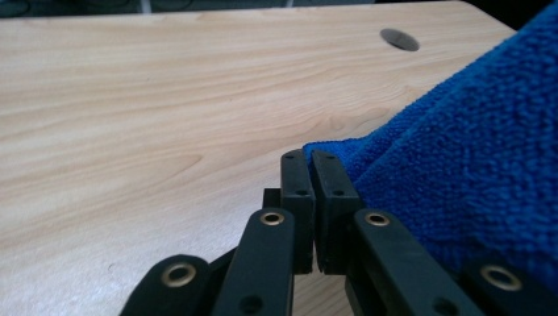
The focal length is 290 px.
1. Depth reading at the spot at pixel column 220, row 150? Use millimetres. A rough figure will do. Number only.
183
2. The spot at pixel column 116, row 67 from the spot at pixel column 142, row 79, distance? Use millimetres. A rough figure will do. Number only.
23
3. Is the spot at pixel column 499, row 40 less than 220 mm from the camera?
No.
